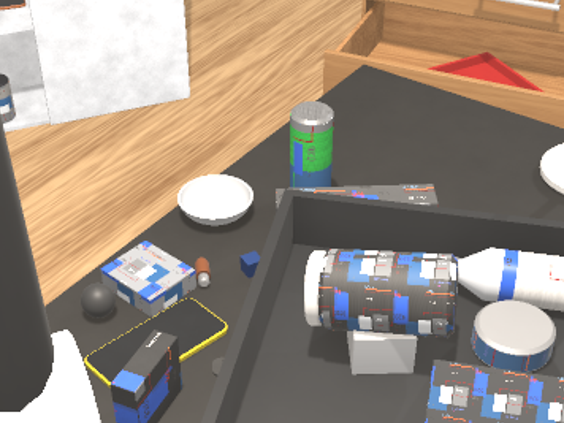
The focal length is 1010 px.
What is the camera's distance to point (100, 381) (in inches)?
41.77

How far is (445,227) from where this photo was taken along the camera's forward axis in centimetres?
118.5

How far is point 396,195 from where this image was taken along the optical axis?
4.135 feet

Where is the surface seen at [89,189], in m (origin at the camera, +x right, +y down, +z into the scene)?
(-0.461, -0.053, 2.407)

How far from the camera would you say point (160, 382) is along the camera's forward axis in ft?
3.264

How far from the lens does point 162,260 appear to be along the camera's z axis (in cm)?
118.1

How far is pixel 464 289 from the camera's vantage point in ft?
3.864

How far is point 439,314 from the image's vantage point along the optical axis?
100.1 cm

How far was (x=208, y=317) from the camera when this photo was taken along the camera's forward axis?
1.130 meters
